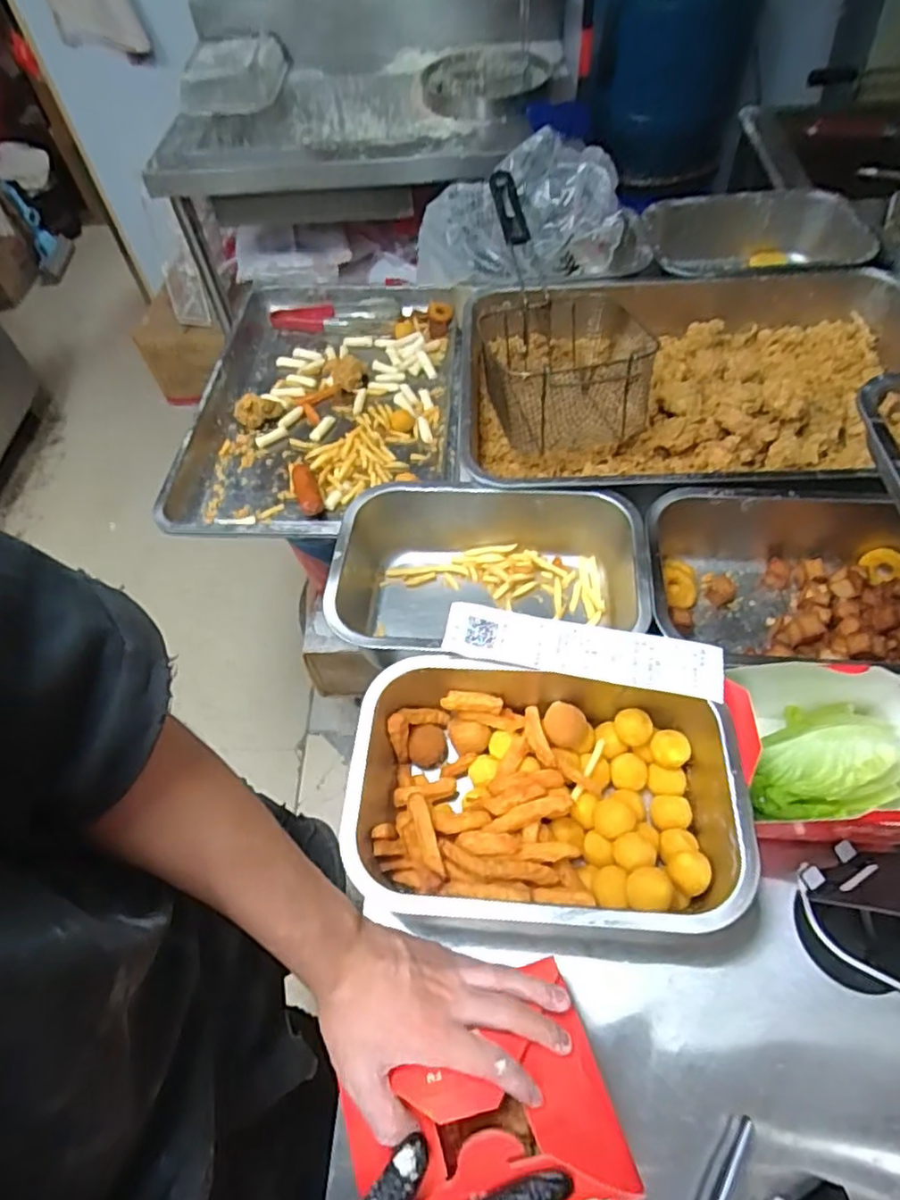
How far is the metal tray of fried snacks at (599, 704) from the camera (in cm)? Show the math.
Edges: (340, 814), (759, 846)
True size: about 35.8 cm
Size in pixels = sqrt((759 - 340)^2 + (846 - 814)^2) = 420 px
Focal length: about 640 px
Depth = focal length * true size / size in pixels = 640 * 35.8 / 420 = 54.6 cm
